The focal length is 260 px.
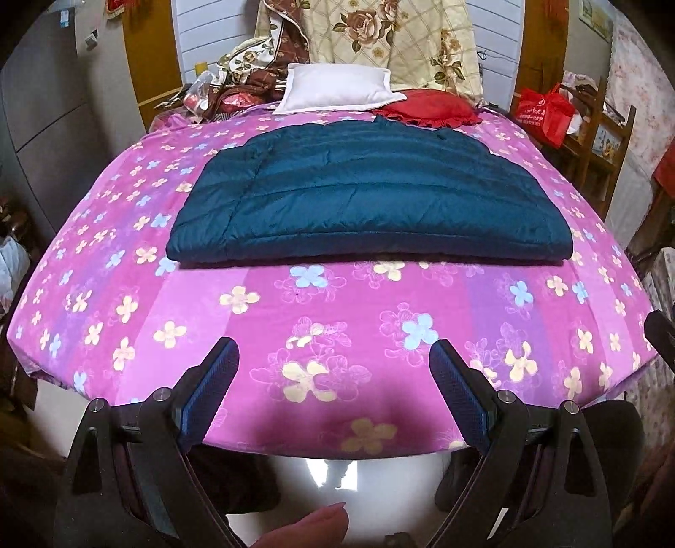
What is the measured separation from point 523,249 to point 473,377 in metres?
0.27

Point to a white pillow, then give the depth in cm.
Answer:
[337,88], 69.4 cm

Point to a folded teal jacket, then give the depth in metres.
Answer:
(371, 197), 0.252 metres

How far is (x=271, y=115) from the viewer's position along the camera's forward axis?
2.292 feet

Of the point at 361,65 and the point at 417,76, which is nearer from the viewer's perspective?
the point at 361,65

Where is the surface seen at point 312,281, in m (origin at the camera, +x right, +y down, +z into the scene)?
(-0.023, 0.007, 0.279)

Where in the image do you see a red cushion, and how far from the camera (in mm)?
(426, 113), 640 mm

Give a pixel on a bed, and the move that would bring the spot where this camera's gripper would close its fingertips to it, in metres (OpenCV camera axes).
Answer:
[422, 345], offset (0.083, 0.031, 0.098)

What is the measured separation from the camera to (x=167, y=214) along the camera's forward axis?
373 mm

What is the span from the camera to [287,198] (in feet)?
0.86

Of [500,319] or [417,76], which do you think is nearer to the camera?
[500,319]

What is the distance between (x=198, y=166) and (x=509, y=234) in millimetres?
587

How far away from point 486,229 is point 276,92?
94.8 cm

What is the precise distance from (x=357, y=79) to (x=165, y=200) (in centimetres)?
73.5

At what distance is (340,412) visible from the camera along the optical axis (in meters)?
0.19

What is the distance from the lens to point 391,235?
0.26m

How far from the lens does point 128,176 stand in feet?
1.65

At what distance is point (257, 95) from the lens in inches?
31.26

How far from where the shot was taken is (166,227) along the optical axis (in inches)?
13.76

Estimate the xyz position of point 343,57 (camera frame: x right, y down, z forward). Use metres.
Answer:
(0.040, -0.893, 0.789)

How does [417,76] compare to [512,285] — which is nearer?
[512,285]
